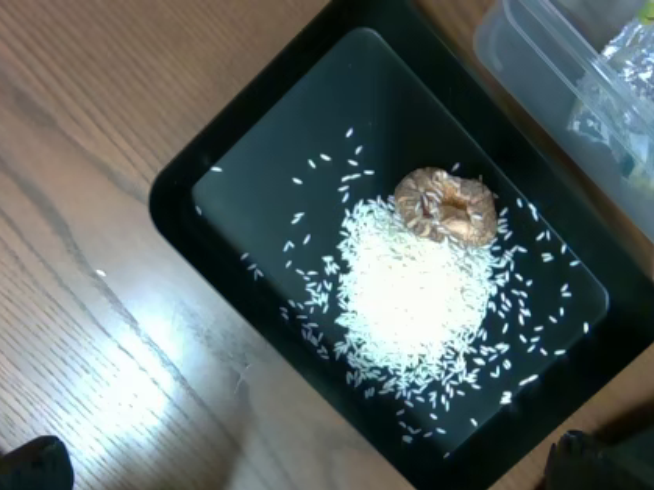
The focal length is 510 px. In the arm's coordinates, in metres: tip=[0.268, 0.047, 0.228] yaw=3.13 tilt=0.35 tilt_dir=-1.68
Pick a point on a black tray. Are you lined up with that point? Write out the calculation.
Black tray: at (367, 77)
Where the gripper would land: (295, 293)
Gap right in the picture ≈ 0.042 m
Gap up in the picture ≈ 0.136 m
Picture right, in the arm's axes = (cos(yaw), sin(yaw)) = (cos(3.13), sin(3.13)) = (-1.000, 0.012)
Picture up, in the arm's axes = (-sin(yaw), cos(yaw)) = (-0.012, -1.000)
Move = gap right · picture right + gap up · picture up = 0.042 · (-1.000, 0.012) + 0.136 · (-0.012, -1.000) = (-0.044, -0.135) m
Goal = tip + move = (0.268, 0.047) + (-0.044, -0.135) = (0.224, -0.088) m
Length of the move = √((-0.044)² + (-0.135)²) = 0.142 m
Lined up (within 0.02 m)? 0.142 ≥ 0.02, so no
